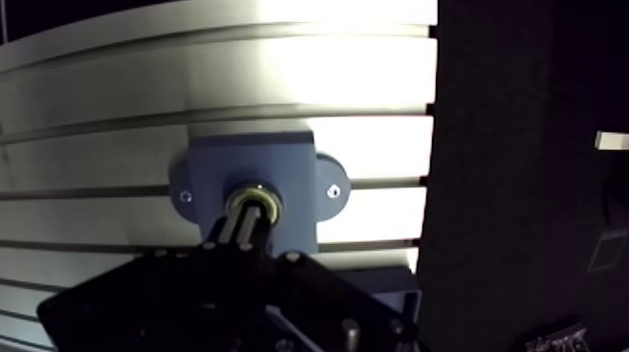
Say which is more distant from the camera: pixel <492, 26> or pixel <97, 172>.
pixel <492, 26>
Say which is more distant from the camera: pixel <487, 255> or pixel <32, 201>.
pixel <487, 255>
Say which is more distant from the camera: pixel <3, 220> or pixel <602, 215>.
pixel <602, 215>
